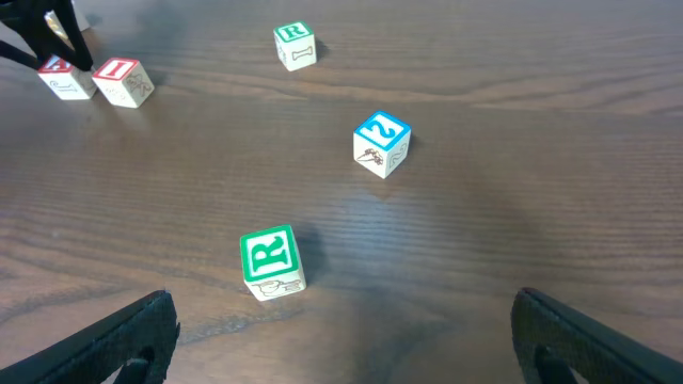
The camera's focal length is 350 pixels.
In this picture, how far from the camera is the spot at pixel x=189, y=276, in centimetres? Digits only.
21.6
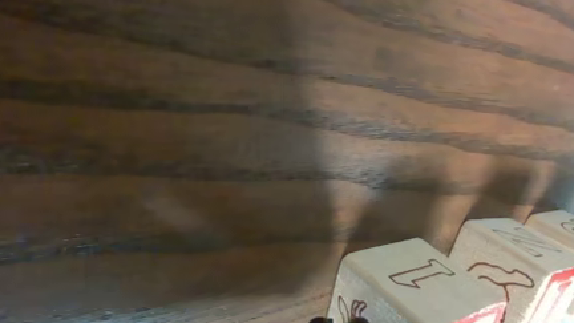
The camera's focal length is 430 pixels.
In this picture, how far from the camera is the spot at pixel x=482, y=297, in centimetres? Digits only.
9.5
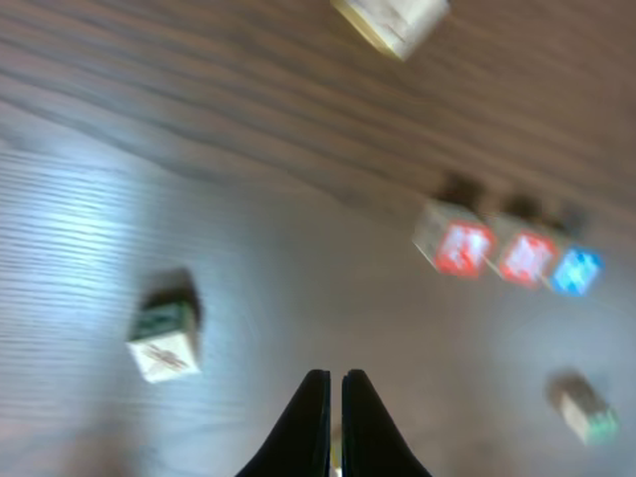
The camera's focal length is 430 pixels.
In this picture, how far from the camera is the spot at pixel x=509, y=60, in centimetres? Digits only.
23.0
